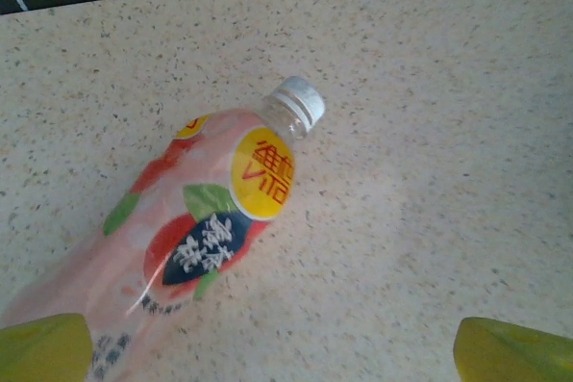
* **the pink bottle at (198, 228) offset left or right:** 0.033 m to the left
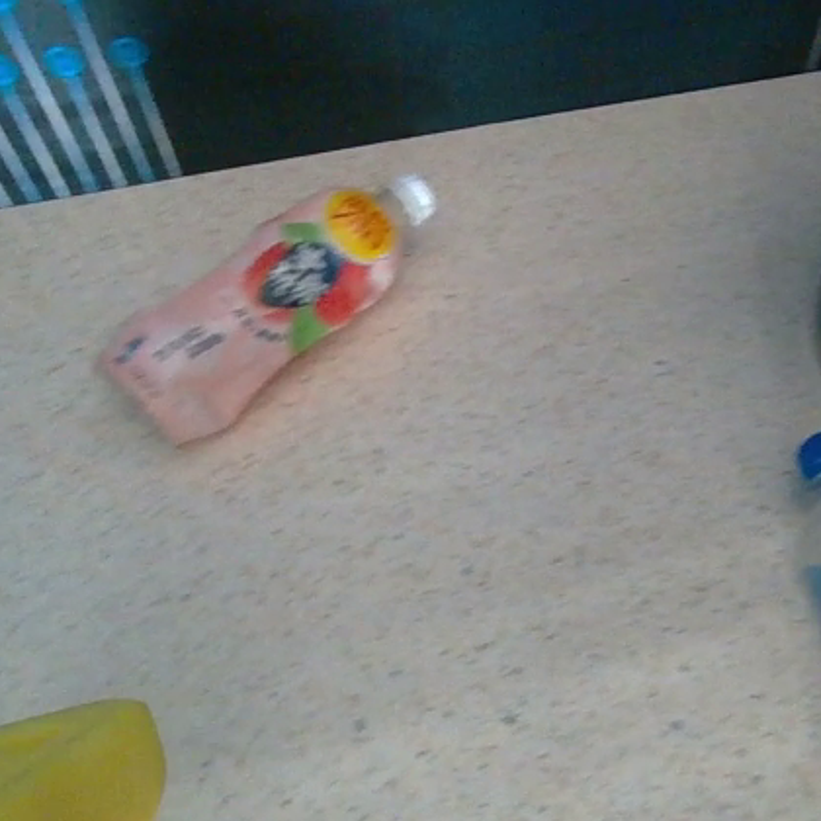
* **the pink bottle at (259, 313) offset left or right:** 0.141 m to the left
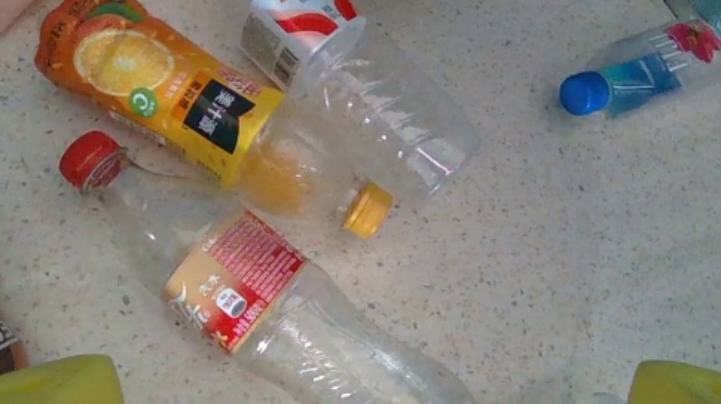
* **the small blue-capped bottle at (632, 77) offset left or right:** 0.189 m to the right
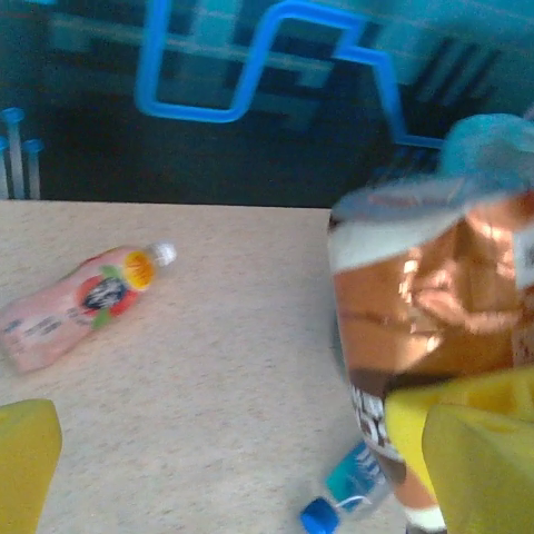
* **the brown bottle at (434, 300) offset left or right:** 0.047 m to the right
